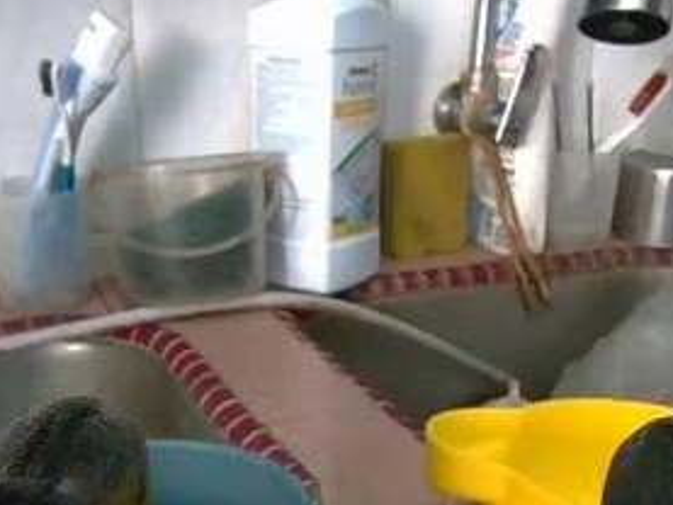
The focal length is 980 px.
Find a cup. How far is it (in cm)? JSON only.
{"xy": [40, 253], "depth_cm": 62.9}
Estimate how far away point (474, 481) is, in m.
0.31
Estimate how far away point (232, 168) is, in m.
0.63
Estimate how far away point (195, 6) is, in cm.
67.5
